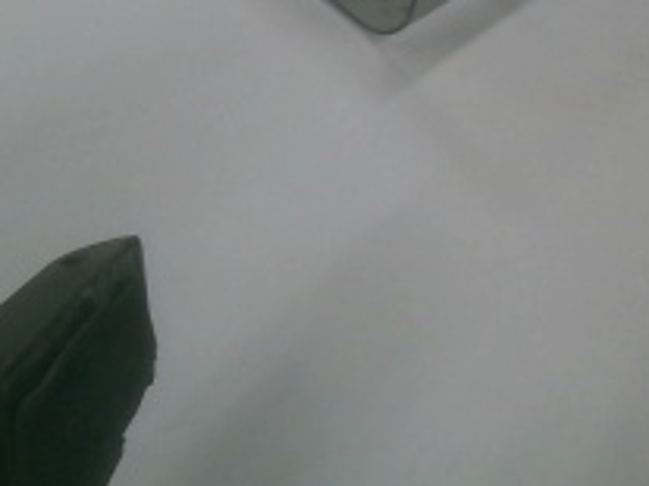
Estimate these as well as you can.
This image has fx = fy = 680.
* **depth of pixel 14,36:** 7.7 in.
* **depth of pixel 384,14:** 8.2 in.
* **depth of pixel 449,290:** 6.9 in.
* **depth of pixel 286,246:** 6.9 in.
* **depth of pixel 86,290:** 3.1 in.
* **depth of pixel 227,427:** 5.9 in.
